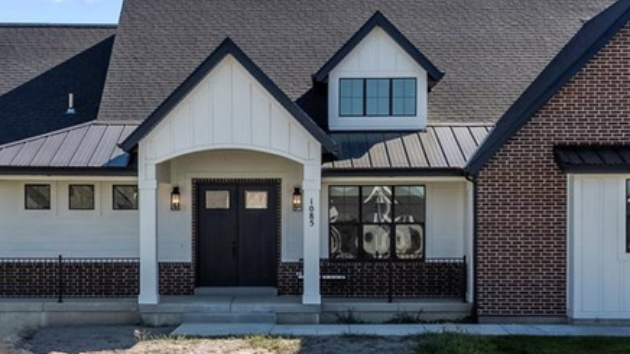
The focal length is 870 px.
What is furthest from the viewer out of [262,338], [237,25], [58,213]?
[237,25]

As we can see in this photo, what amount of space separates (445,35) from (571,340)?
10.2m

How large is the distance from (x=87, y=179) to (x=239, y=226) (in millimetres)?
3306

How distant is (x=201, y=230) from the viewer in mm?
18655

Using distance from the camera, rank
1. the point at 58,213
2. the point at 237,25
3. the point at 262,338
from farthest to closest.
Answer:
1. the point at 237,25
2. the point at 58,213
3. the point at 262,338

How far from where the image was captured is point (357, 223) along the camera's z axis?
1820cm

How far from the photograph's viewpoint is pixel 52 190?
1851 centimetres

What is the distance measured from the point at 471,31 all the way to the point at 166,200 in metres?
9.08

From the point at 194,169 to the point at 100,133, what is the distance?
2.13m

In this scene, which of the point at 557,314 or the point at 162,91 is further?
the point at 162,91

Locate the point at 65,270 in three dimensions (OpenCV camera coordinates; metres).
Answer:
(-5.10, 1.92, 17.65)

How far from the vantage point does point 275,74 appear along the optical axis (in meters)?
20.6

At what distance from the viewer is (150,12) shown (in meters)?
22.8

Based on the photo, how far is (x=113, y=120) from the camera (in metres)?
19.3

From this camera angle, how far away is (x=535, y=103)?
52.5 feet

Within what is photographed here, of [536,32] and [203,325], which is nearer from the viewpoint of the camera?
[203,325]

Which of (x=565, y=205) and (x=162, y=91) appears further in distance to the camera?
(x=162, y=91)

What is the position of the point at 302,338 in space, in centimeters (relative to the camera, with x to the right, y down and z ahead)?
(-21, 267, 1423)

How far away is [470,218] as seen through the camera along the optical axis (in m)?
17.5

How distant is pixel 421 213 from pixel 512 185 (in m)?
2.69

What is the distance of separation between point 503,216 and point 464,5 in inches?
356

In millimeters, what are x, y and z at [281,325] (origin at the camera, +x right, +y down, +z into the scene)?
(-626, 2730, 15816)

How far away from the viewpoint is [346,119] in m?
18.9
